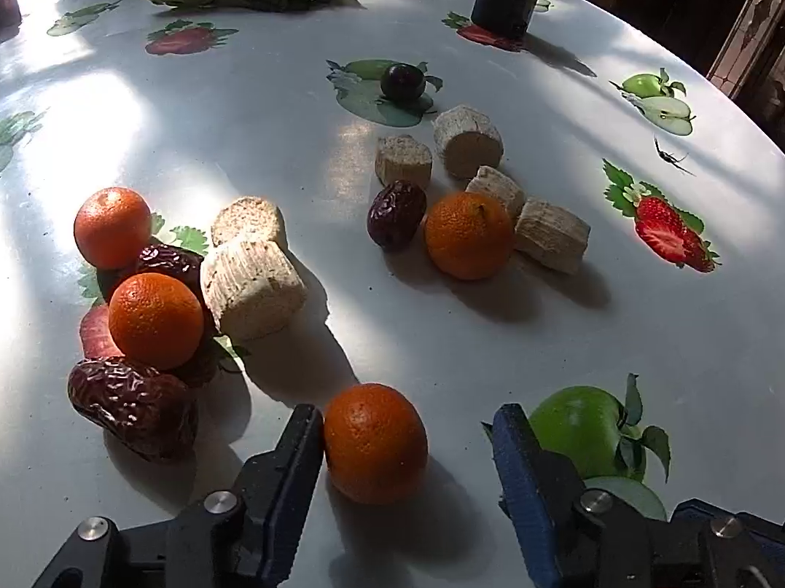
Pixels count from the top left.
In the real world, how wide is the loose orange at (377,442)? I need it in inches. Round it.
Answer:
1 inch wide.
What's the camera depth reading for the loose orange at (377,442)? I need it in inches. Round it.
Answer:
Looks like 4 inches.
